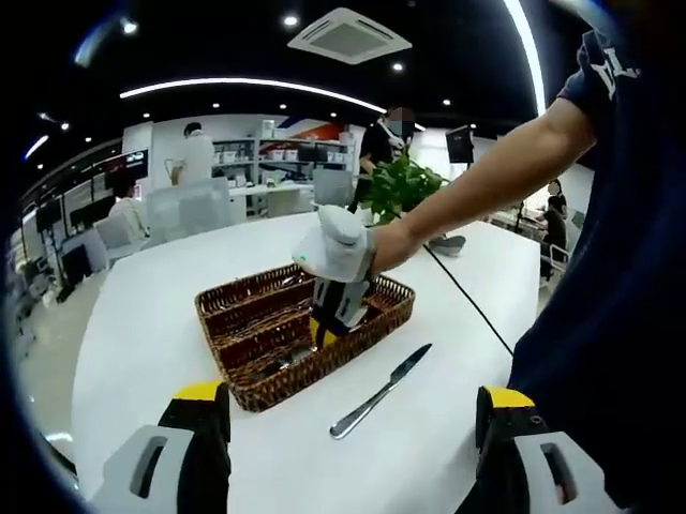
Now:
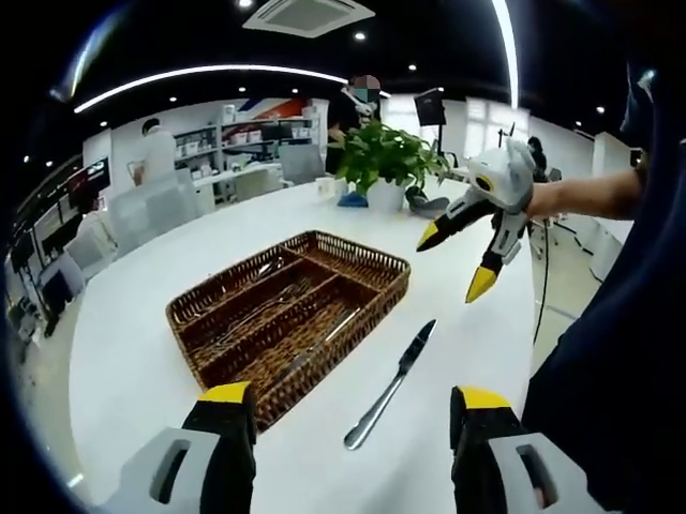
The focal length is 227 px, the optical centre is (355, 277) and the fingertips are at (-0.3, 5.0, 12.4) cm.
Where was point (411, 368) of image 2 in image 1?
[400, 381]
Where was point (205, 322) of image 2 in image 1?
[229, 315]
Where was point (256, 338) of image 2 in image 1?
[272, 336]
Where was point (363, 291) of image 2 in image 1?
[370, 310]
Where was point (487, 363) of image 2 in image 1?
[473, 386]
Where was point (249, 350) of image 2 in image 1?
[263, 344]
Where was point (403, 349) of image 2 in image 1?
[397, 364]
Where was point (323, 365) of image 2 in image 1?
[324, 365]
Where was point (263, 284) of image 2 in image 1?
[284, 292]
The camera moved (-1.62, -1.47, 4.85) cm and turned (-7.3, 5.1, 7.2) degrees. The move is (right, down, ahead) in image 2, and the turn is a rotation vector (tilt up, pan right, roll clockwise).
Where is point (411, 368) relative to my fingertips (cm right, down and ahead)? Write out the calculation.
Match in image 1: (400, 381)
Lens distortion: small
Corrected for the turn = (400, 381) rotated by (7.3, -5.1, -7.2) degrees = (388, 342)
Parallax in y = 342 - 368 = -26 px
Pixels from centre = 342 - 277 = 65 px
Depth = (focal length * move down - pixels from centre * move ahead) / parallax = (227 * (-1.47) - 65 * 4.85) / (-26) = (-333.69 - 315.25) / (-26) = -648.94 / (-26) = 25.0 cm
Right of the camera ~ 6.7 cm
Down from the camera ~ 10.9 cm
Offset = (right, down, depth) - fingertips = (6.7, 10.9, 25.0) - (-0.3, 5.0, 12.4) = (7.0, 5.9, 12.6) cm
Between the fingers? no
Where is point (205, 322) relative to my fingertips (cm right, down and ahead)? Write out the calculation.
Match in image 1: (229, 315)
Lens distortion: large, but it mostly cancels out here
Corrected for the turn = (229, 315) rotated by (7.3, -5.1, -7.2) degrees = (208, 304)
Parallax in y = 304 - 322 = -18 px
Pixels from centre = 304 - 277 = 27 px
Depth = (focal length * move down - pixels from centre * move ahead) / parallax = (227 * (-1.47) - 27 * 4.85) / (-18) = (-333.69 - 130.95) / (-18) = -464.64 / (-18) = 25.8 cm
Right of the camera ~ -20.8 cm
Down from the camera ~ 6.3 cm
Offset = (right, down, depth) - fingertips = (-20.8, 6.3, 25.8) - (-0.3, 5.0, 12.4) = (-20.5, 1.3, 13.4) cm
Between the fingers? no
